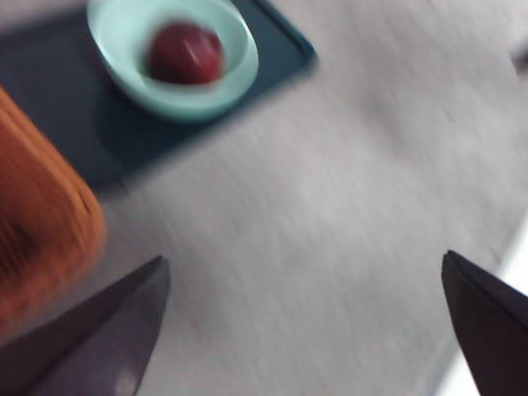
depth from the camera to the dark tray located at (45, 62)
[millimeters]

Close to 366 mm.

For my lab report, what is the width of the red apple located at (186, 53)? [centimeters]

Looks like 5.6 cm.

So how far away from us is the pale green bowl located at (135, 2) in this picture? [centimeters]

About 38.0 cm.

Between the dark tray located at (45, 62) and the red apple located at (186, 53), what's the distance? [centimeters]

approx 12.0 cm

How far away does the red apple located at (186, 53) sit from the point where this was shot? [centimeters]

That's 34.7 cm.

